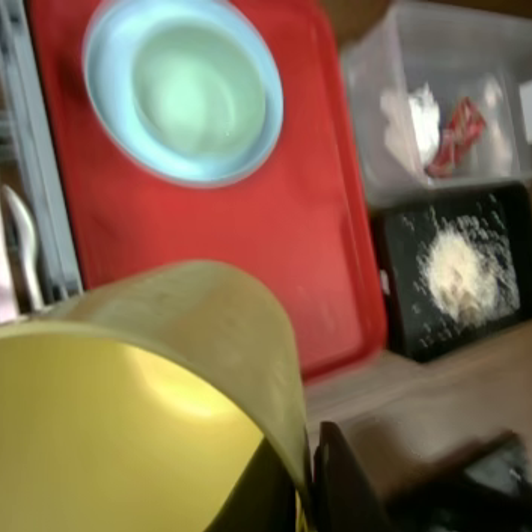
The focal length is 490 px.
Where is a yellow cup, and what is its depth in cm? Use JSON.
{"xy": [98, 424], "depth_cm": 13.9}
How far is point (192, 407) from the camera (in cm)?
15.5
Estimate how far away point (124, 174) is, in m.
0.429
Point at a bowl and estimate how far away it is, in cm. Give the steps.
Location: (181, 76)
Opposite edges: (89, 93), (281, 93)
Size in pixels = 281 - 89 = 192 px
True size ≈ 17.5 cm
Distance = focal length · true size / size in pixels = 490 · 17.5 / 192 = 44.7 cm
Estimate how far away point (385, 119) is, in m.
0.499
